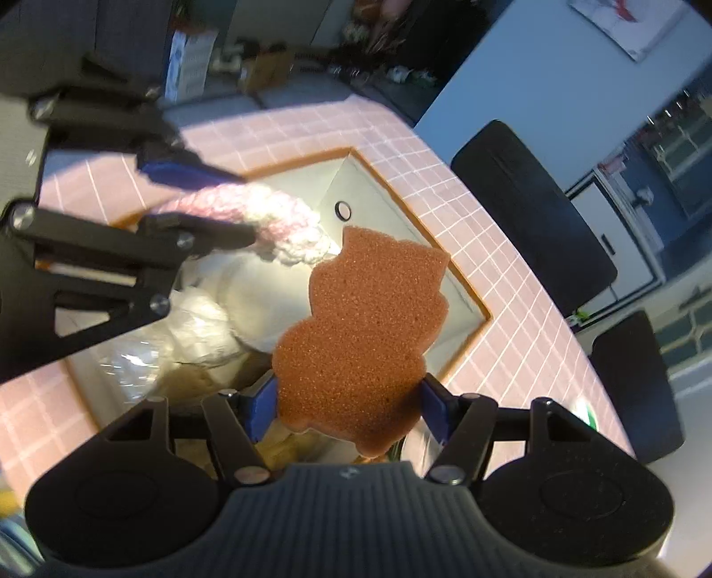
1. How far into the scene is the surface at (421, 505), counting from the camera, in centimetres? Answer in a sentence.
It's about 5.0 centimeters away.
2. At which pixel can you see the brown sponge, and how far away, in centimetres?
(361, 338), 11.4 centimeters
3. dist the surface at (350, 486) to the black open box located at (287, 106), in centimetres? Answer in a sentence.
I don't see a black open box.
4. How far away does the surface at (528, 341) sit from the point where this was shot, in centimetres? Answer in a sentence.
It's about 45.5 centimeters away.
